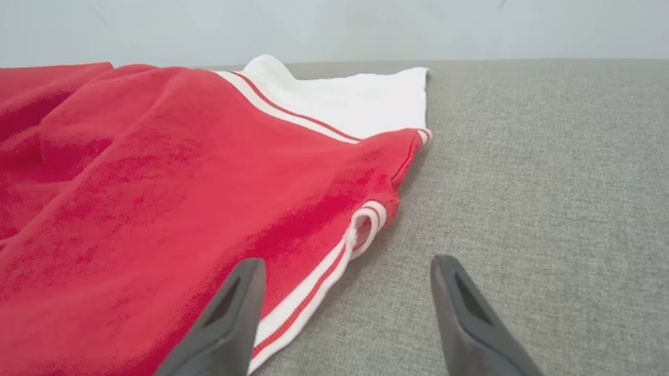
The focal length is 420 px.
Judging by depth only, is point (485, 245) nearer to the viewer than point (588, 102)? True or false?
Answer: True.
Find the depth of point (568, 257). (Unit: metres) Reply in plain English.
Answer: That's 0.14 m.
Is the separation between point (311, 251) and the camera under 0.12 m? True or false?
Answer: False.
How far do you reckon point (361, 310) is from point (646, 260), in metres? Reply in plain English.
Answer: ~0.10 m
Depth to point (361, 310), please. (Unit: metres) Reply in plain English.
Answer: Close to 0.14 m.
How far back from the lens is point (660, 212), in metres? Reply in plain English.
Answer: Somewhere near 0.15 m.
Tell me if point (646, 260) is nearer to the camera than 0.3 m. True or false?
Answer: True.
